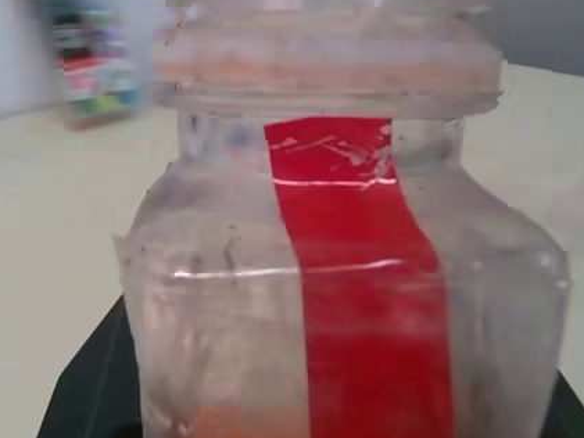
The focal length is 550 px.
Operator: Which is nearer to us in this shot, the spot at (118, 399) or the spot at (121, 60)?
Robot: The spot at (118, 399).
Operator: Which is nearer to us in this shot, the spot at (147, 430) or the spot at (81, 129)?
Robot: The spot at (147, 430).
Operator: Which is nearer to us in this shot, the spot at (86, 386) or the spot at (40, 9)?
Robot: The spot at (86, 386).
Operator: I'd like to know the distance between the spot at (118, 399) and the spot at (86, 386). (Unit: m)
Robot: 0.005 m.
